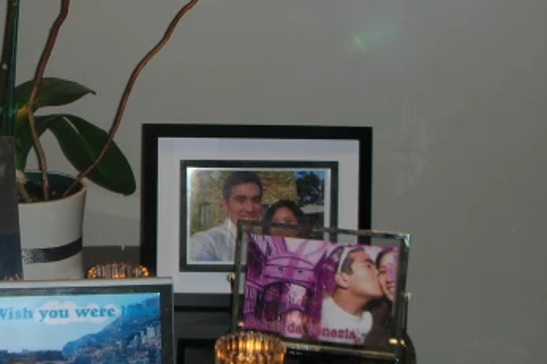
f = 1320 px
(1) In this picture, how far from the camera is the framed photo of couple at (242, 192) (meters)?
Solution: 1.40 m
(2) Compute the depth of the photo of beach and water at (73, 356) in camera coordinates. Answer in meters.
Solution: 1.18 m
(3) Roughly how far is the framed photo of couple at (242, 192) from the white ceramic pot at (52, 236) in the actual scene (meters)?
Solution: 0.22 m
(4) I want to know how far the surface at (337, 141) is from the camera. Answer in meters.
Solution: 1.39 m
(5) What's the depth to the surface at (342, 318) (meters)?
Solution: 1.29 m
(6) How far is the white ceramic pot from me, looking through this camera (meters)?
Solution: 1.32 m
(7) How far back from the lens is the surface at (79, 344) (meters)?
Solution: 1.18 m
(8) What's the as-the-crow-flies distance from the surface at (337, 141) to the photo of beach and water at (73, 356) (meters)?
Solution: 0.40 m
